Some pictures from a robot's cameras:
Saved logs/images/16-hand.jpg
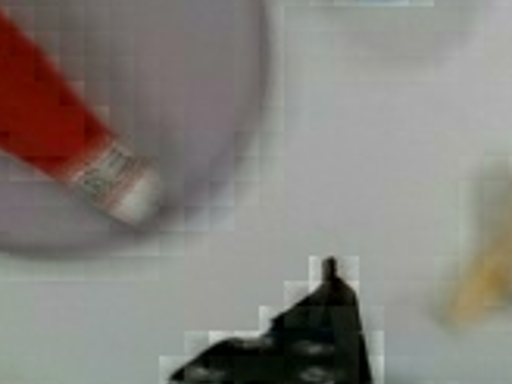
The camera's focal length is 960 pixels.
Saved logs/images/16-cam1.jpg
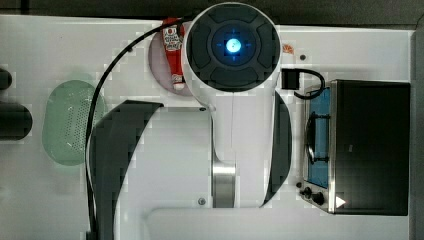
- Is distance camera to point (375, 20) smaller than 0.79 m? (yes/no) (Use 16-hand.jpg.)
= Yes
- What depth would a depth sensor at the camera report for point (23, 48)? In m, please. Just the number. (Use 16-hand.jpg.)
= 0.563
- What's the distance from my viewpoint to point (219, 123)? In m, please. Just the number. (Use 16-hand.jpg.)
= 0.592
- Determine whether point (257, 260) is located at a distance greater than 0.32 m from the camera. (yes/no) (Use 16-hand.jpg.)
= Yes
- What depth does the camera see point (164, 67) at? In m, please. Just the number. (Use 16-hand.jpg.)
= 0.592
